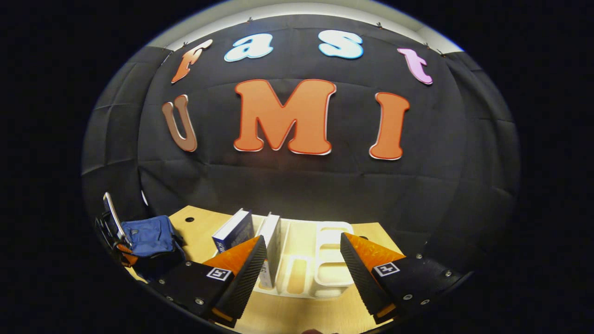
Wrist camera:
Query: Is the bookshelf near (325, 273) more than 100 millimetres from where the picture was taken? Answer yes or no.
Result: yes
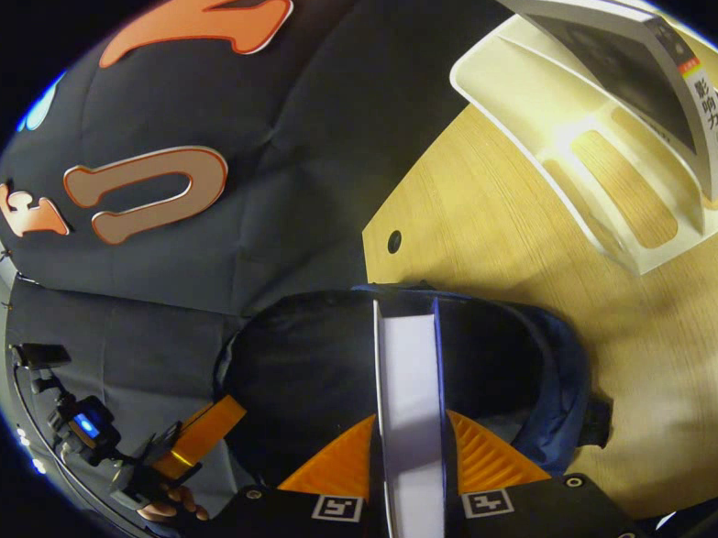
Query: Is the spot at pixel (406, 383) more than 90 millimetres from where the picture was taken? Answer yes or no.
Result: yes
